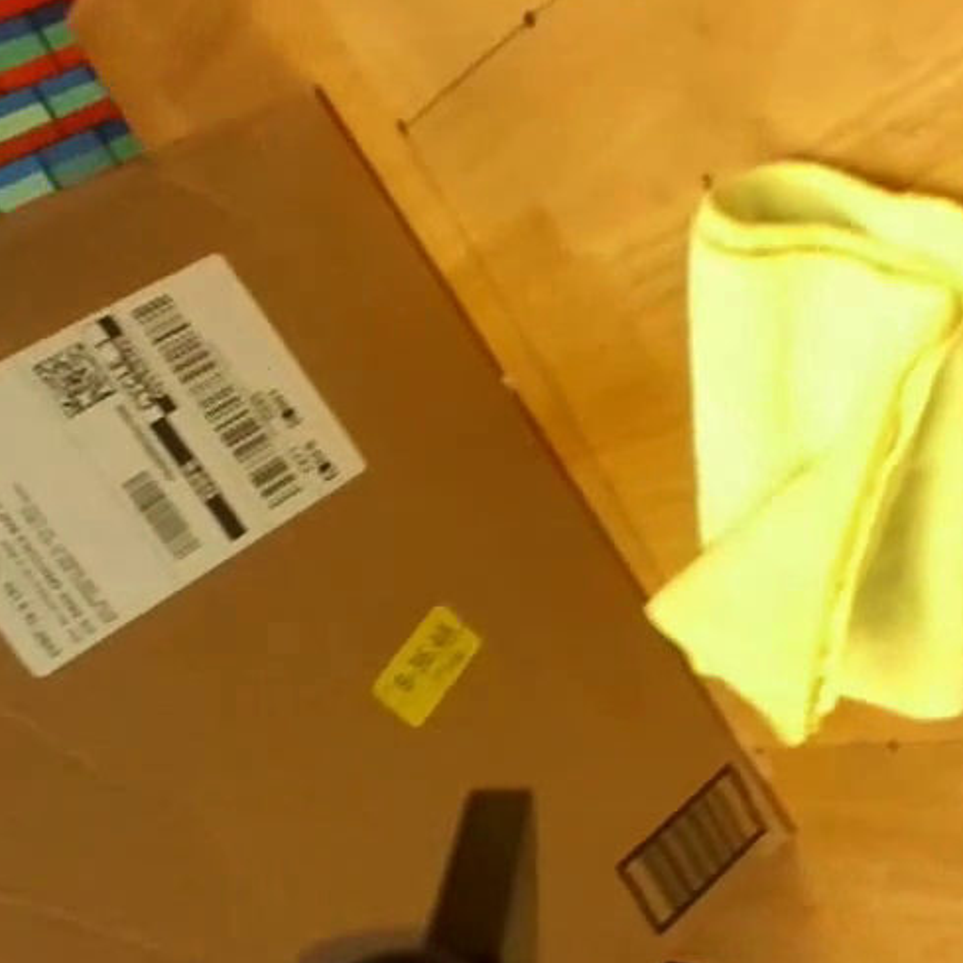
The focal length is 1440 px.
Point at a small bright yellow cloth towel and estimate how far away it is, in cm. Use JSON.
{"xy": [859, 286], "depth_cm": 43.7}
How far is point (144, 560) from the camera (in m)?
0.53
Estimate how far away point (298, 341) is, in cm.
58.2
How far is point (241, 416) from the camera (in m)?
0.56
